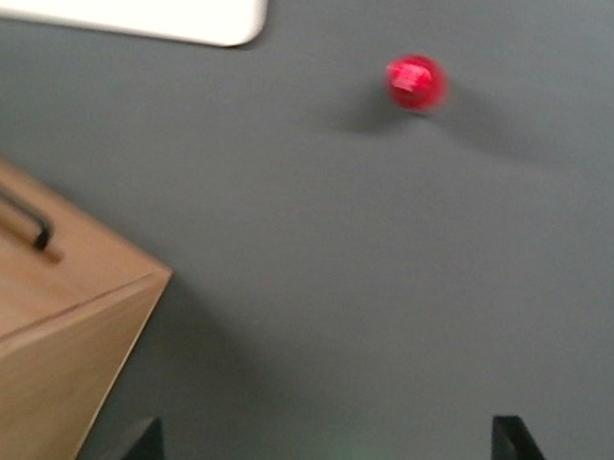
Compute the norm of the vector from the surface at x=317, y=115 to the surface at x=100, y=395. Roughly is fine.
=> The Euclidean distance from the surface at x=317, y=115 to the surface at x=100, y=395 measures 45cm.
Locate the wooden cabinet and estimate the distance from the camera (cm). (Use 'skip' if it's out of view.)
=> x=2, y=321, 49cm
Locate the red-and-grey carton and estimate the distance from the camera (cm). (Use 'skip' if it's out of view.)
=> skip
